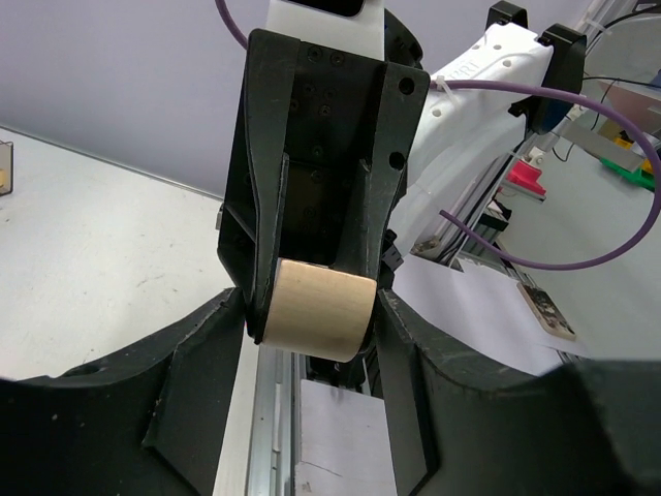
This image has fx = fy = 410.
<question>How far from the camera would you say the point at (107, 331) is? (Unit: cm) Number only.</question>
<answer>39</answer>
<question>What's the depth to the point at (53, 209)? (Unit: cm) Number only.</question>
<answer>49</answer>
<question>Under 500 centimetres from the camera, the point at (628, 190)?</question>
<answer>Yes</answer>
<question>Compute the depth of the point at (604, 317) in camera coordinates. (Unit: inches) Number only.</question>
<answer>88</answer>
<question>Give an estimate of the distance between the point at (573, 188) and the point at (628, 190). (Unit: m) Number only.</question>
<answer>0.39</answer>
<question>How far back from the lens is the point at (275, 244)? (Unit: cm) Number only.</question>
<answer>14</answer>
